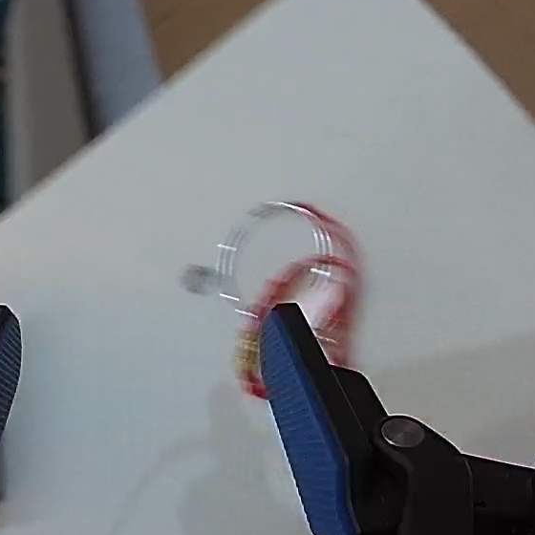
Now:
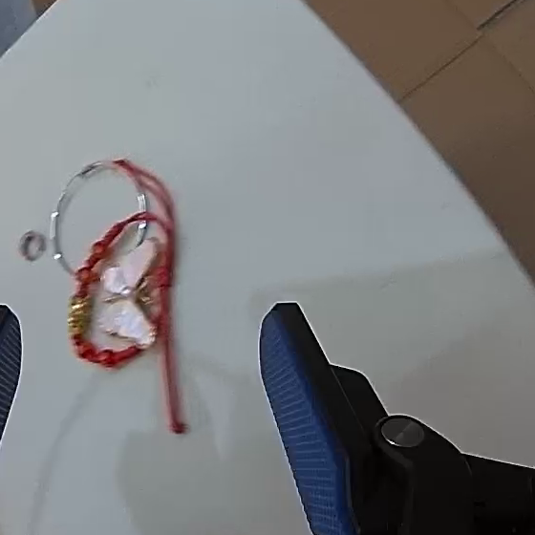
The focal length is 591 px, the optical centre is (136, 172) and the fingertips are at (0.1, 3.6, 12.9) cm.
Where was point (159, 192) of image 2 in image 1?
[343, 237]
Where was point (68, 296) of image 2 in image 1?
[238, 332]
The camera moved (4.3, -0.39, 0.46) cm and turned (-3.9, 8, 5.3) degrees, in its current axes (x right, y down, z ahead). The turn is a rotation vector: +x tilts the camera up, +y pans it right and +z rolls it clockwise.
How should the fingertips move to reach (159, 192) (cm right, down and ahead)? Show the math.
Match in image 1: (343, 237)
Lens distortion: too large to triangulate
Depth by eye ≈ 23.2 cm
Right of the camera = (x - centre x) · depth / focal length = (159 - 136) · 23.2 / 591 = 0.9 cm
Down from the camera = (y - centre y) · depth / focal length = (192 - 172) · 23.2 / 591 = 0.8 cm
From the fingertips = (right, down, depth) - fingertips = (0.9, 0.8, 23.2) - (0.1, 3.6, 12.9) = (0.8, -2.8, 10.3) cm
Between the fingers? no
